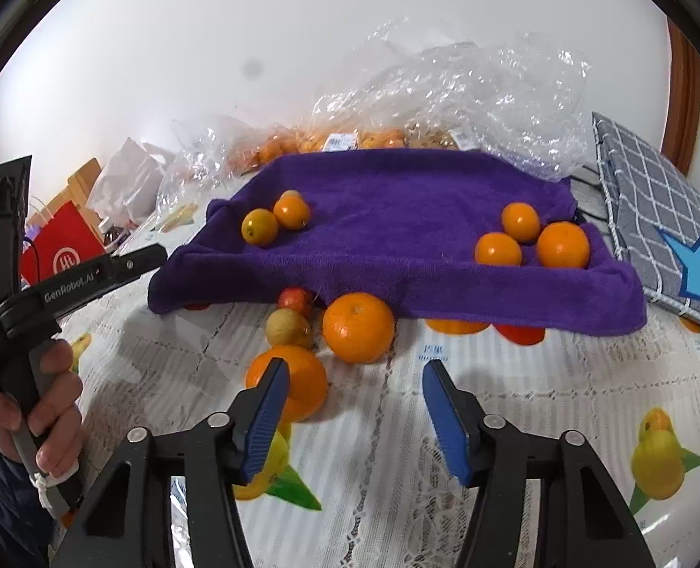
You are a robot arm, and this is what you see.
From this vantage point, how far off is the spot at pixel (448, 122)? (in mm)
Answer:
320 mm
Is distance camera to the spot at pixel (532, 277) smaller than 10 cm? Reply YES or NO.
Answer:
NO
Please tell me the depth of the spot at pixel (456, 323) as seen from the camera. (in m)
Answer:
0.169 m
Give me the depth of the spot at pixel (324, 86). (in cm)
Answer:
39.9 cm
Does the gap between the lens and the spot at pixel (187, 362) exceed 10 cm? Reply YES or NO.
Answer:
YES
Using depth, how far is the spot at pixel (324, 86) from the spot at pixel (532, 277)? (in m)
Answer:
0.440 m
